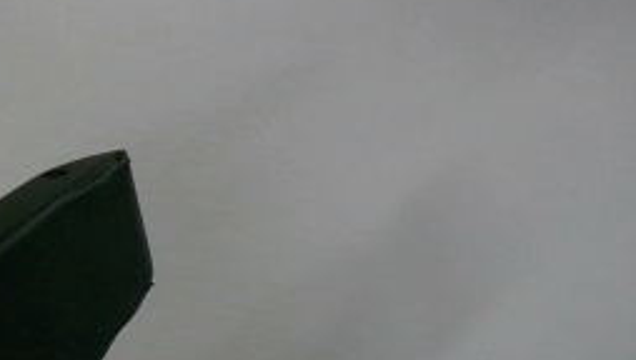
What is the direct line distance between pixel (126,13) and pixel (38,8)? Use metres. 0.032
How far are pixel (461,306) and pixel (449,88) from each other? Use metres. 0.089
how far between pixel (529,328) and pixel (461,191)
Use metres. 0.052
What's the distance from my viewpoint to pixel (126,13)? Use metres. 0.225
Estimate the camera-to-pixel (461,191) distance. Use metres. 0.187
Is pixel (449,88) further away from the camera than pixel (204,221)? yes
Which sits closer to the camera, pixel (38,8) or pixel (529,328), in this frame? pixel (529,328)
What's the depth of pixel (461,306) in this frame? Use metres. 0.165
